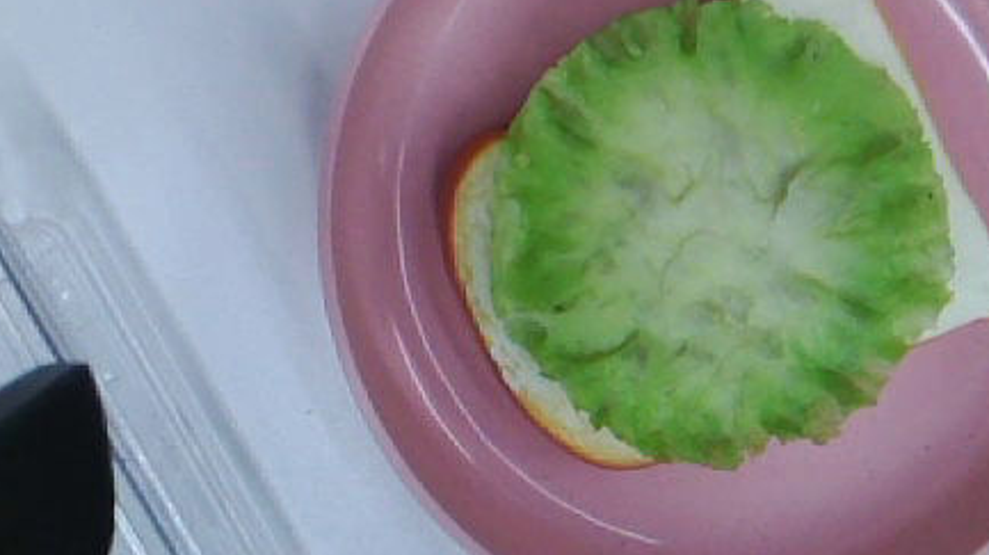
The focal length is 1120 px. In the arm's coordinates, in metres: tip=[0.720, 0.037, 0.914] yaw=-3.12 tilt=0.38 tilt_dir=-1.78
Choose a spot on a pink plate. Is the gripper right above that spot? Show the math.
Pink plate: pixel (807, 542)
Where the gripper would land: (489, 271)
Error right in the picture ≈ 0.087 m
Error up in the picture ≈ -0.073 m
Picture right, in the arm's axes = (cos(yaw), sin(yaw)) = (cos(-3.12), sin(-3.12)) = (-1.000, -0.022)
Picture up, in the arm's axes = (-sin(yaw), cos(yaw)) = (0.022, -1.000)
Move = error right × picture right + error up × picture up = 0.087 × (-1.000, -0.022) + (-0.073) × (0.022, -1.000) = (-0.089, 0.071) m
Target = tip + move = (0.720, 0.037) + (-0.089, 0.071) = (0.631, 0.108) m
Distance to move = √((-0.089)² + 0.071²) = 0.114 m
Lined up (within 0.02 m)? 0.114 ≥ 0.02, so no
